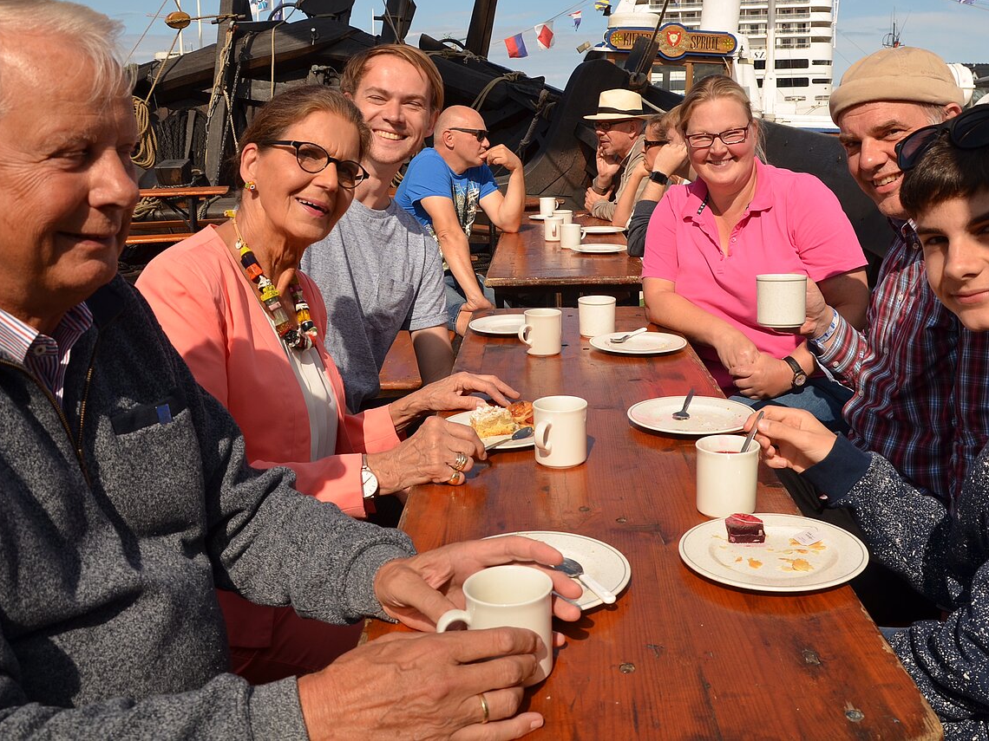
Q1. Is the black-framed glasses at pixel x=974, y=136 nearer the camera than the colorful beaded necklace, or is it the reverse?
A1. the black-framed glasses

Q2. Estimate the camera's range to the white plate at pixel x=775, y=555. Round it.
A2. 1.4 meters

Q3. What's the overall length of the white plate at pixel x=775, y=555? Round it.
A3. 0.2 meters

